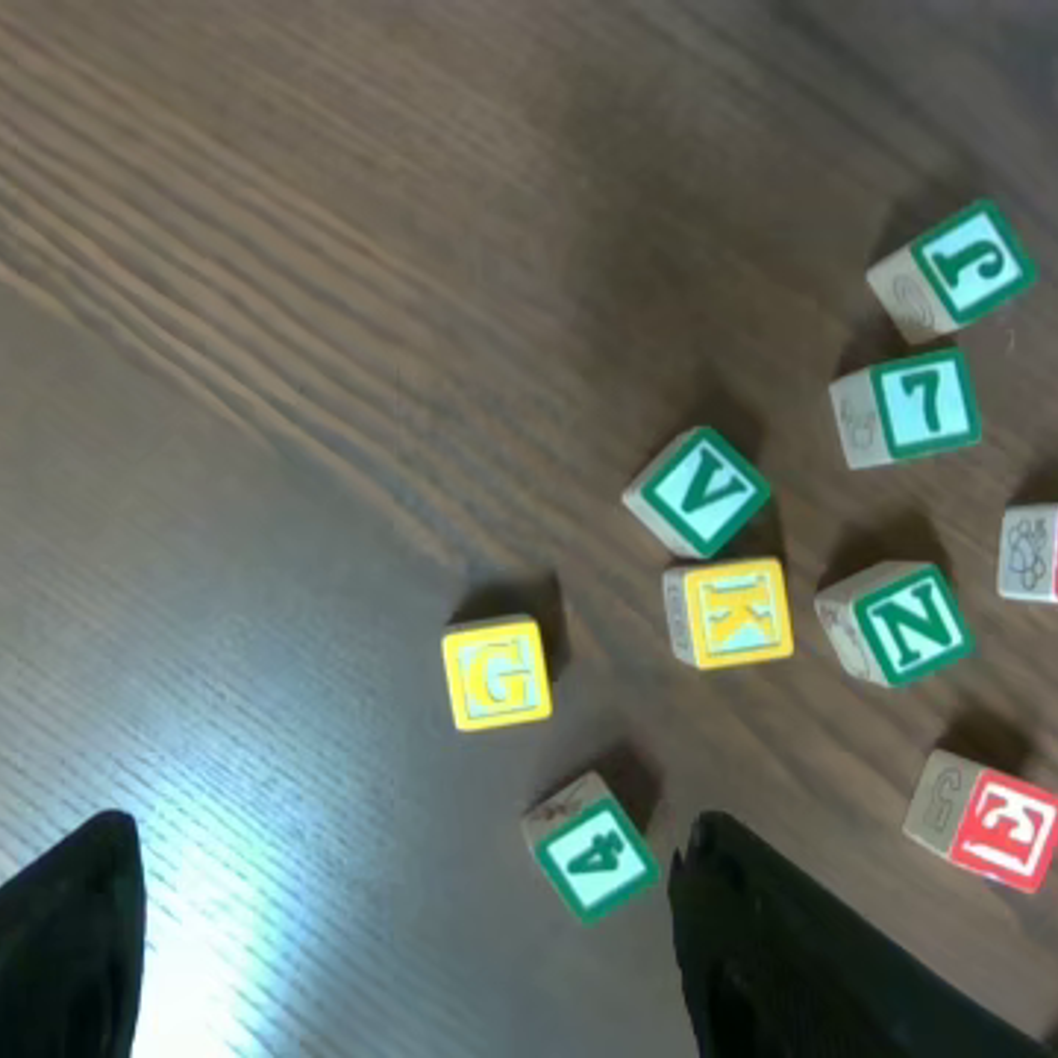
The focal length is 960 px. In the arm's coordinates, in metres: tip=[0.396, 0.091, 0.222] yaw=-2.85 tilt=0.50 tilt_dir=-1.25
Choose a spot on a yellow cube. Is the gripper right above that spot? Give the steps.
Yellow cube: pixel (495, 648)
Where the gripper would land: (406, 656)
Gap right in the picture ≈ 0.028 m
Gap up in the picture ≈ 0.005 m
Picture right, in the arm's axes = (cos(yaw), sin(yaw)) = (cos(-2.85), sin(-2.85)) = (-0.958, -0.287)
Picture up, in the arm's axes = (-sin(yaw), cos(yaw)) = (0.287, -0.958)
Move = gap right · picture right + gap up · picture up = 0.028 · (-0.958, -0.287) + 0.005 · (0.287, -0.958) = (-0.025, -0.013) m
New position = tip + move = (0.396, 0.091) + (-0.025, -0.013) = (0.371, 0.078) m
Distance to move = √((-0.025)² + (-0.013)²) = 0.028 m
Lined up (within 0.02 m)? 0.028 ≥ 0.02, so no
